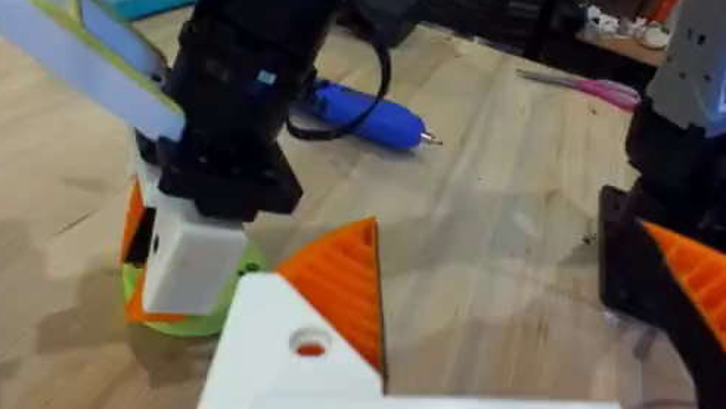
Query: Has the point at (x=108, y=318) got more than 17 cm of space between it and the camera?
Result: Yes.
Query: the depth at the point at (x=253, y=58) (cm)?
Result: 23.0 cm.
Query: What's the z-distance of the point at (x=74, y=192) from the camera (cm)?
Result: 41.9 cm.
Query: i need the depth for the point at (x=537, y=381)
I need it in cm.
Result: 35.3 cm.
Query: Between the point at (x=207, y=36) and the point at (x=418, y=290), which is further from where the shot was taken?
Result: The point at (x=418, y=290).
